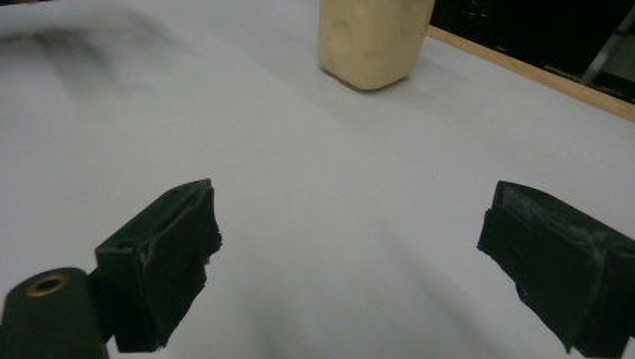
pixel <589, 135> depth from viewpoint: 29 centimetres.
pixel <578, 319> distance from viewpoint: 6 centimetres.
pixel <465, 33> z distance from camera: 155 centimetres.
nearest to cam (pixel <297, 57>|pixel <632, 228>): Pixel <632, 228>.
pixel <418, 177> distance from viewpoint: 24 centimetres.
